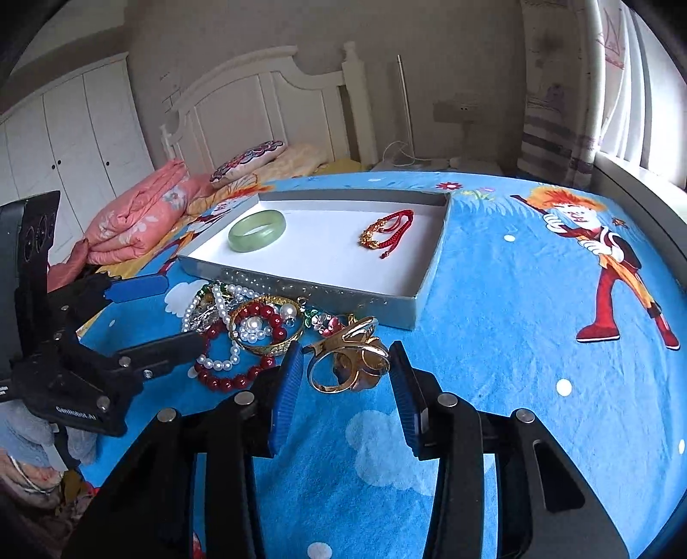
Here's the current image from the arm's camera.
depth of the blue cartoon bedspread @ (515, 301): 6.9 in
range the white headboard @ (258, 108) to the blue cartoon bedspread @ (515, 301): 55.0 in
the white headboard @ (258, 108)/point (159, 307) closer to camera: Point (159, 307)
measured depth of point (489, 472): 3.8 in
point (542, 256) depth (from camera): 8.1 in
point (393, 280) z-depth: 8.6 in
